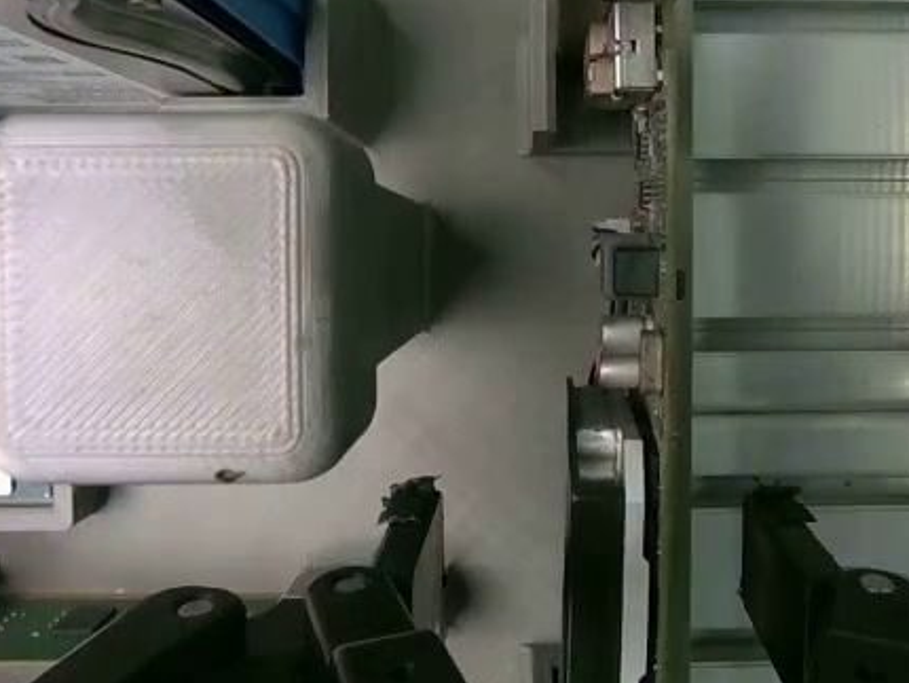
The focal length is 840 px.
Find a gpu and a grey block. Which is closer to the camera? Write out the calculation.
Gpu: at (611, 462), depth ≈ 13.0 cm
Grey block: at (151, 297), depth ≈ 6.1 cm
Depths: 6.1 < 13.0
Closer: grey block
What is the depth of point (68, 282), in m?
0.06
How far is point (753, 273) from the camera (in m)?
0.21
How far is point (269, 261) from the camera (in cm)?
6.1
